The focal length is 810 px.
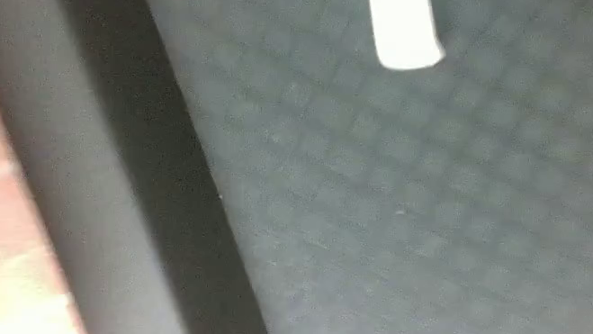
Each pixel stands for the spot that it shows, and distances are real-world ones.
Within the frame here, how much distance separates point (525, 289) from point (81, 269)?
0.121 metres

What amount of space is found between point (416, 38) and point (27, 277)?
124mm

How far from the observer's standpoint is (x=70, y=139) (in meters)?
0.221

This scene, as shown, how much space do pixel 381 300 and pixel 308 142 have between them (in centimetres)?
4.8

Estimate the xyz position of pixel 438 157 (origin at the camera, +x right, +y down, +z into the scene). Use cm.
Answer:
(3.8, -0.3, 21.7)

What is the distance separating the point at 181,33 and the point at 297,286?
75 millimetres

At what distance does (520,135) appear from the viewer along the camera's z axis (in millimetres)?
212

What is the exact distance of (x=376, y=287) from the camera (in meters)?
0.226

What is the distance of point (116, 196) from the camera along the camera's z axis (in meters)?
0.222

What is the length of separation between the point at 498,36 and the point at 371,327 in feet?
0.285

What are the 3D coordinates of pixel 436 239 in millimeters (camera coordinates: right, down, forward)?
(39, 20, 222)

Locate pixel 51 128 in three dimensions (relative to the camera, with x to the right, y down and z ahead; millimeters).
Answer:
(-63, -10, 221)

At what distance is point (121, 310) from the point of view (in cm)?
22.9

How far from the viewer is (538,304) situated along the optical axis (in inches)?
8.68

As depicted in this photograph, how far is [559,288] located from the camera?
219mm

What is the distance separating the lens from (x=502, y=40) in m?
0.207

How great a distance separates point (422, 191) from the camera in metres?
0.220

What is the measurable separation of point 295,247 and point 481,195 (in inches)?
2.08
